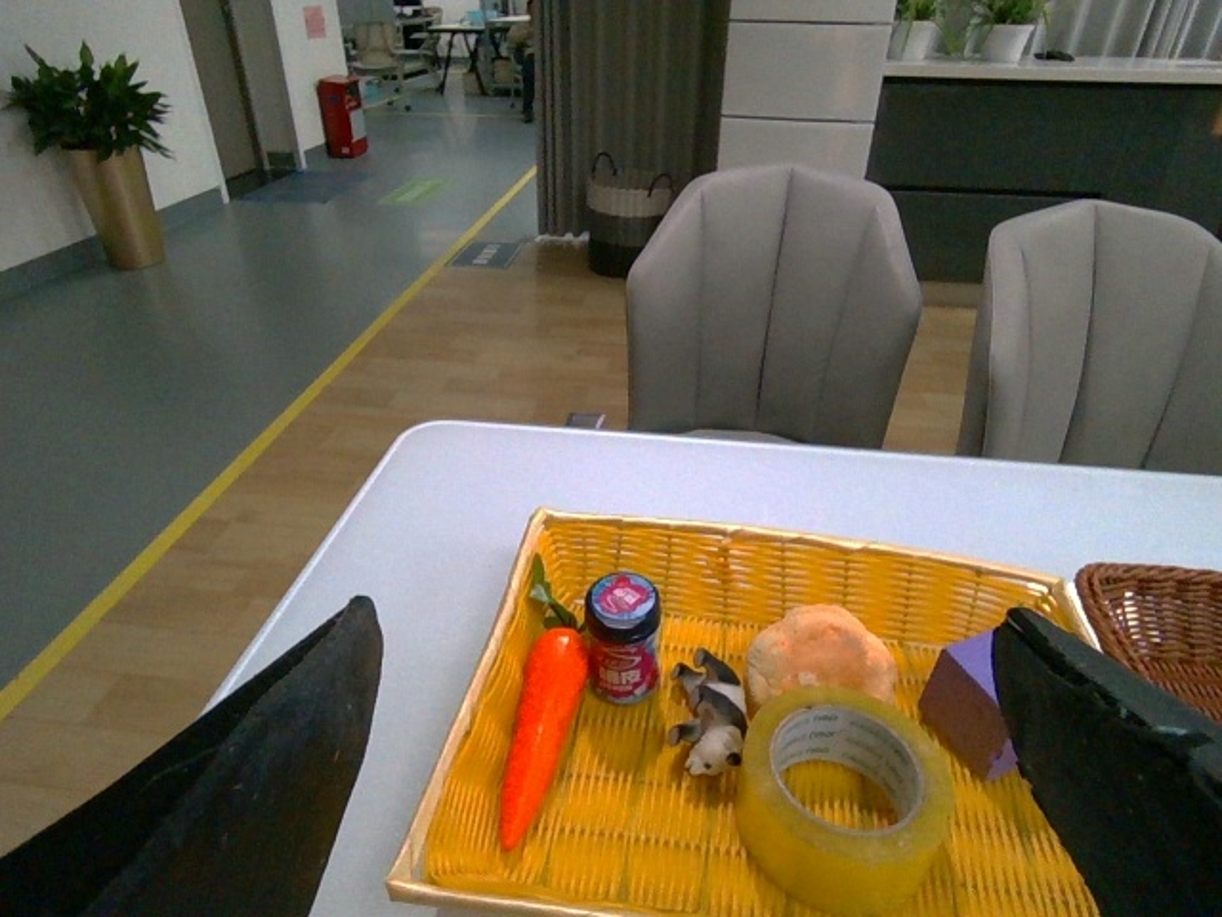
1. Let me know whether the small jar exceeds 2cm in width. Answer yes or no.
Yes.
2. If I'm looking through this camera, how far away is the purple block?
The depth is 45.6cm.
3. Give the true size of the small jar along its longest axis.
Around 8.7cm long.
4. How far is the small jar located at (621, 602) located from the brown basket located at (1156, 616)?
About 38.7cm, straight-line.
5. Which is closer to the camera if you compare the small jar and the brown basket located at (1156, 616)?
Going with the small jar.
